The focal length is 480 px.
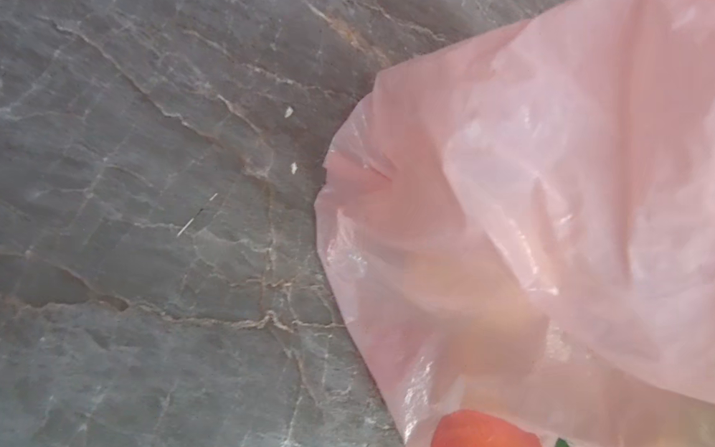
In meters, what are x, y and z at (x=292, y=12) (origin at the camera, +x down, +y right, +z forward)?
(-0.108, -0.032, 0.294)

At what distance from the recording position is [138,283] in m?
0.226

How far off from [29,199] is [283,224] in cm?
9.5

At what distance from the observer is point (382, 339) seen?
0.251 metres

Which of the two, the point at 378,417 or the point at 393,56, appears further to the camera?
the point at 393,56

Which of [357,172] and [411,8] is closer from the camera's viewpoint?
[357,172]

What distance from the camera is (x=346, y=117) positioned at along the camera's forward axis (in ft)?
0.937

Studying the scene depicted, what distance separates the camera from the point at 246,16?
28.3cm

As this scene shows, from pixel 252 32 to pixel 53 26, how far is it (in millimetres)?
82

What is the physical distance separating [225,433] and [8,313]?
8.7 cm

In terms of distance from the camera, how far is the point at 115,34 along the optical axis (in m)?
0.257

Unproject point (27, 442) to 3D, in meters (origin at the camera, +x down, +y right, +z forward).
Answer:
(0.074, -0.114, 0.198)

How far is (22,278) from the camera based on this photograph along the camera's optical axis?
0.704ft

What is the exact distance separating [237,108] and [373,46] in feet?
0.306

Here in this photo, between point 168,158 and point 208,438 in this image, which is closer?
point 208,438

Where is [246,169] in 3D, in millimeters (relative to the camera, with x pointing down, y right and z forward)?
(-23, -50, 257)

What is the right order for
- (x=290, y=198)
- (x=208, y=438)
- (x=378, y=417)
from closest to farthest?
(x=208, y=438) → (x=378, y=417) → (x=290, y=198)

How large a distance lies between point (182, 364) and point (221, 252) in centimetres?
4.8

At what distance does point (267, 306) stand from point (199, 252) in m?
0.036

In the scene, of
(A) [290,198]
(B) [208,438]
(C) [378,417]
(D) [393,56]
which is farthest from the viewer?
(D) [393,56]

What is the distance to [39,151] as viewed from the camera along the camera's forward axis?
23.1 centimetres

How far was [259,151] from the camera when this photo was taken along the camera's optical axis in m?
0.262

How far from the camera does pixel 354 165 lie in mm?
270
